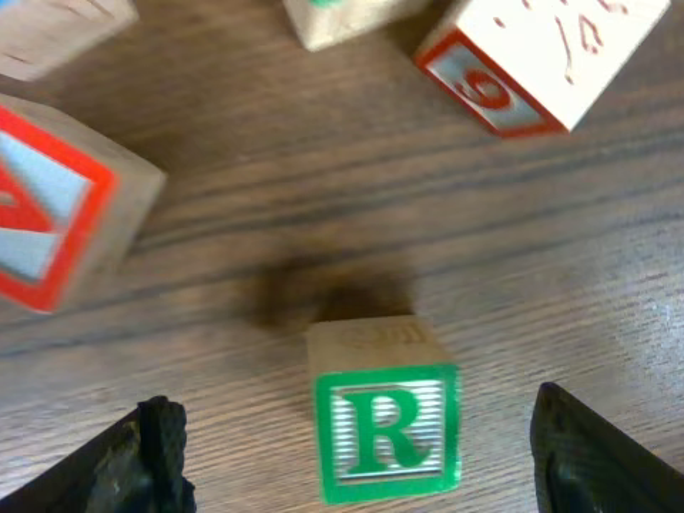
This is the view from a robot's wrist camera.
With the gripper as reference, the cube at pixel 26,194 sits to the left.
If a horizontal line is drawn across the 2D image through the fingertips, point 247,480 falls below it.
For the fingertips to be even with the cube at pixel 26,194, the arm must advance 0.8 centimeters.
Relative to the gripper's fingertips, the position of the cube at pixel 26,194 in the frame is higher.
